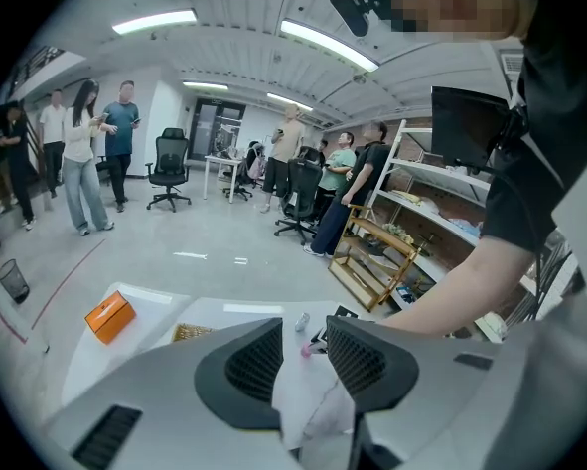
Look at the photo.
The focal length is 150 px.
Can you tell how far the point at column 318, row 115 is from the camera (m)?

3.87 m.

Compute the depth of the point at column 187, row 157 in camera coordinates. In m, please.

4.59 m.

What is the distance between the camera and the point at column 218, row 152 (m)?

2.43 m.

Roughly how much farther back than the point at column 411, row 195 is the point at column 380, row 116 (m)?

0.86 m.

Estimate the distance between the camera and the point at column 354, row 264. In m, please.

1.67 m.

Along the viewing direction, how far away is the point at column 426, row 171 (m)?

1.15 m.

